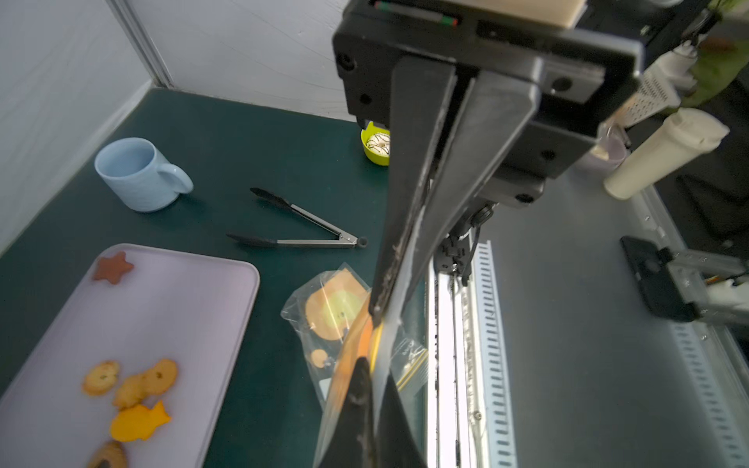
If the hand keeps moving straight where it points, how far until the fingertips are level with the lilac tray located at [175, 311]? 25.1 cm
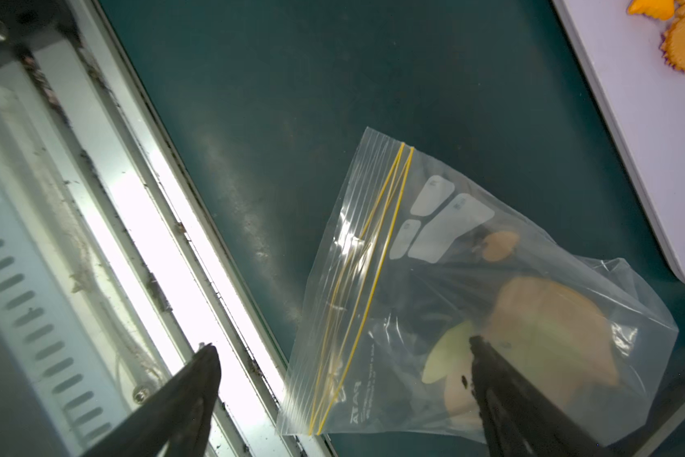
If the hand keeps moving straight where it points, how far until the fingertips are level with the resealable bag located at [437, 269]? 9.8 cm
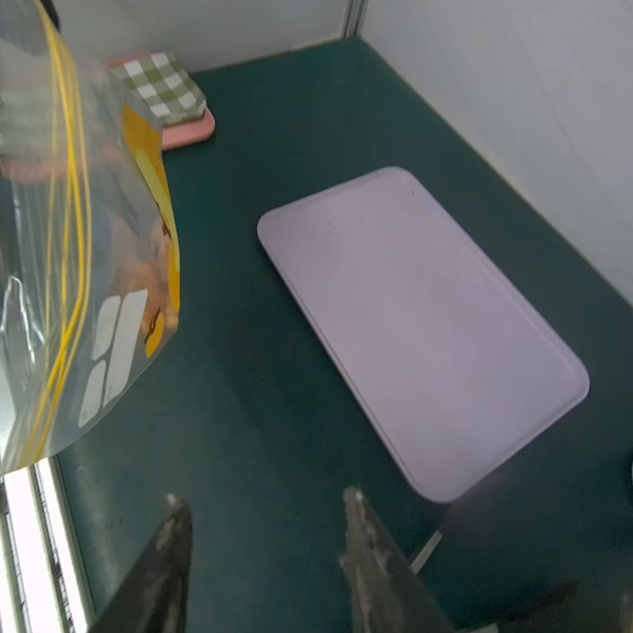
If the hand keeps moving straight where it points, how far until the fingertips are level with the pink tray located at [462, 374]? 31.0 cm
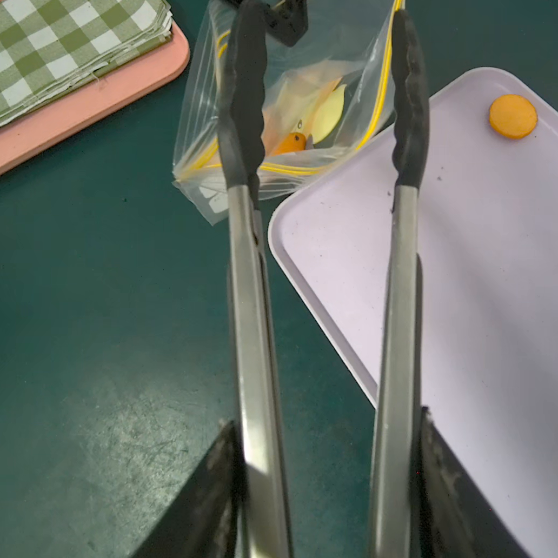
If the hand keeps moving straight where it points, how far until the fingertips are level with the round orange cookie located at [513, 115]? 27.9 cm
